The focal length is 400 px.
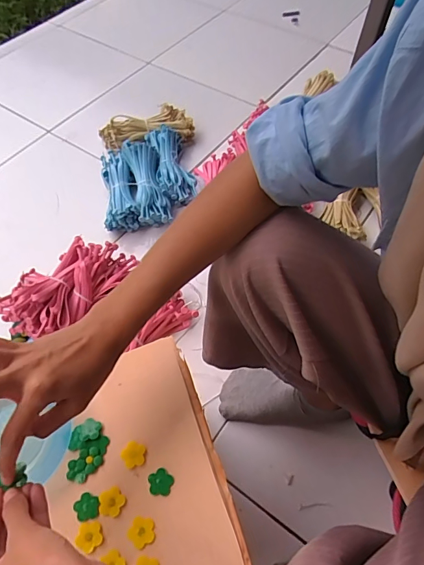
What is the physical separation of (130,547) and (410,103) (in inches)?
15.90

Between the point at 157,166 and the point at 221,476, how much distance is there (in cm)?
67.0

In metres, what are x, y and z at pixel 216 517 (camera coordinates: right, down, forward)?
(0.004, 0.212, 0.358)

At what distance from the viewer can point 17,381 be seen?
0.290 m

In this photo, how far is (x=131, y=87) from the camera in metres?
1.096

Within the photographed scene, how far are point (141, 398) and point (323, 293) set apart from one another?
0.706ft

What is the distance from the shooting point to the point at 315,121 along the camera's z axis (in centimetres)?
29.6

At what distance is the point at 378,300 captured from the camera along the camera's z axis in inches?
15.39

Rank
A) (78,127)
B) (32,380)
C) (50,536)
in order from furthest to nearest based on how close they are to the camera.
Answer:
(78,127)
(32,380)
(50,536)

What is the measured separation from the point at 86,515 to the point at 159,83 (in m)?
1.099

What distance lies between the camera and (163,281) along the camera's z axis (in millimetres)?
346

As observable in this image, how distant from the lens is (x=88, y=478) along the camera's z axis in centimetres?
37.7

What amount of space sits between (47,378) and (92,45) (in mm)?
1289

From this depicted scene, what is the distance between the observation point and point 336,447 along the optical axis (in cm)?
61.5

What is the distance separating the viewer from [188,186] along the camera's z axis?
86.7 centimetres

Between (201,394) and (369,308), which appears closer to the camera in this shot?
(369,308)

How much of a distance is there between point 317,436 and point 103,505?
1.215 feet

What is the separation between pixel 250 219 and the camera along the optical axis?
0.358m

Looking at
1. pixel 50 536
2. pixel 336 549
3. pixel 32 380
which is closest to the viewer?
pixel 50 536

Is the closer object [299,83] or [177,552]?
[177,552]

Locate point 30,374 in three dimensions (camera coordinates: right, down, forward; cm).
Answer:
(-13.5, 6.9, 29.4)

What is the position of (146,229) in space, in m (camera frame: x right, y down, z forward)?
(-0.139, -0.111, 0.837)
